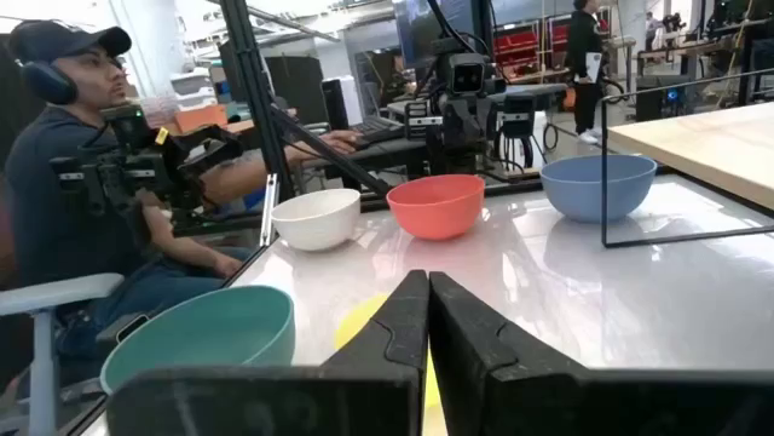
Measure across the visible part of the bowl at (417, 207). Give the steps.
Physical span ~ 13.3 cm
Opposite edges: (390, 207), (481, 207)
Span in pixels = 481 - 390 = 91 px
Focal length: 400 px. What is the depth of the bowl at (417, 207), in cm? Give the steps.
Depth = focal length * physical span / span in pixels = 400 * 13.3 / 91 = 58.5 cm
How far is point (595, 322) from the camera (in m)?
0.370
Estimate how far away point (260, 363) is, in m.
0.276
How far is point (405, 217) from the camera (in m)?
0.575
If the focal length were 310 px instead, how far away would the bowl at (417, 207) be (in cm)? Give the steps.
Depth = focal length * physical span / span in pixels = 310 * 13.3 / 91 = 45.3 cm
